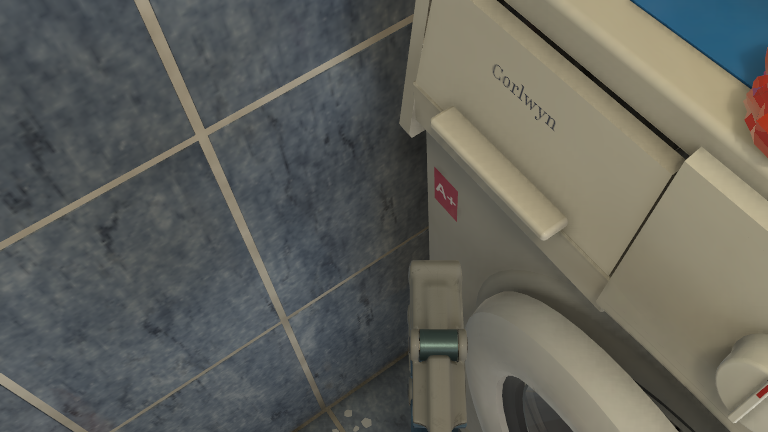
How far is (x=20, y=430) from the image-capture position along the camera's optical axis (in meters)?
0.669

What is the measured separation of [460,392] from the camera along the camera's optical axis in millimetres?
329

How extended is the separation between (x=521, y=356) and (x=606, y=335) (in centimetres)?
5.7

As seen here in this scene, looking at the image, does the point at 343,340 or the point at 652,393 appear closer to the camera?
the point at 652,393

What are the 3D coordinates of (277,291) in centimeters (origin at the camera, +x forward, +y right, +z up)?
(77.1, -11.2, -7.9)

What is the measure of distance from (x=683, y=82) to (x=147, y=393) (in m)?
0.627

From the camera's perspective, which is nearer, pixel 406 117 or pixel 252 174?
pixel 406 117

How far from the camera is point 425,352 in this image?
334 millimetres

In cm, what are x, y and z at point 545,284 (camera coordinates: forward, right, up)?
(50.7, 11.2, -4.7)

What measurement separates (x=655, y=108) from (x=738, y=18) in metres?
0.057

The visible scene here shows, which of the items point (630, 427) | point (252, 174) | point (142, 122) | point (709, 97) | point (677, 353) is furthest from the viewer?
point (252, 174)

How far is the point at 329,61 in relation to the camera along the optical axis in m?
0.567

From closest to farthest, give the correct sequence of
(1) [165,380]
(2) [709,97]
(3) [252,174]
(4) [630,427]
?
(2) [709,97] < (4) [630,427] < (3) [252,174] < (1) [165,380]

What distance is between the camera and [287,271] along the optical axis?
754mm

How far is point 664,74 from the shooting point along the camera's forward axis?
12.72 inches

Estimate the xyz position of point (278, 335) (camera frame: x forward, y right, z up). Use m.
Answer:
(0.844, -0.122, -0.138)

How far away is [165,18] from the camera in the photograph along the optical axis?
17.69 inches

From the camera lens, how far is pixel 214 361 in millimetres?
796

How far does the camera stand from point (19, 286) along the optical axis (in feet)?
1.764

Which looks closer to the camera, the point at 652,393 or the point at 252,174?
the point at 652,393

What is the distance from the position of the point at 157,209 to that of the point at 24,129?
0.454 ft

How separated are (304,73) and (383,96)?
0.329ft

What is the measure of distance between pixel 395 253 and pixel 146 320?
31.5 cm
